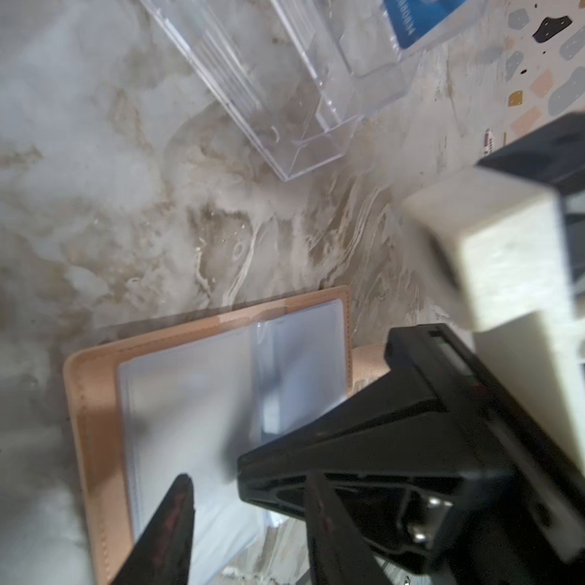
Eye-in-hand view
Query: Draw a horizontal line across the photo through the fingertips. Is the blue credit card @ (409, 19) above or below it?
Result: above
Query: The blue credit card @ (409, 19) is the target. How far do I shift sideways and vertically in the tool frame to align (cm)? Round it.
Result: 7 centimeters to the right, 13 centimeters up
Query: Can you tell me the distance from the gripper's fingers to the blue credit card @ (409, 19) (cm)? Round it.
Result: about 18 centimeters
